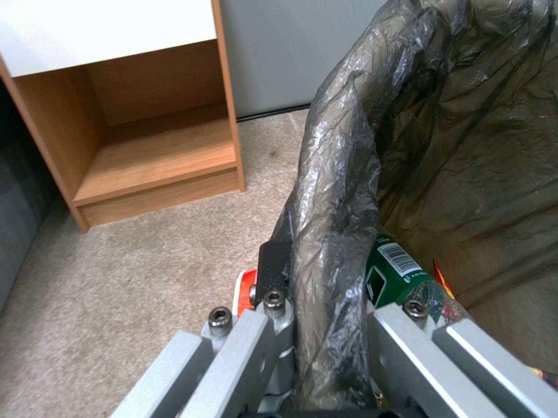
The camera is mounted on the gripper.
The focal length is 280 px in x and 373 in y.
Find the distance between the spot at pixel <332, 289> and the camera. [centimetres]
9.5 cm
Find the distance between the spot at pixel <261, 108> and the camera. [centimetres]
95.8 cm
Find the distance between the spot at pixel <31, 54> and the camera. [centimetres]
49.2 cm
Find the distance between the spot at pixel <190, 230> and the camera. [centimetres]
65.1 cm
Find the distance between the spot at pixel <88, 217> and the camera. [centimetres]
66.0 cm
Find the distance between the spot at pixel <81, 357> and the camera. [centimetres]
47.4 cm
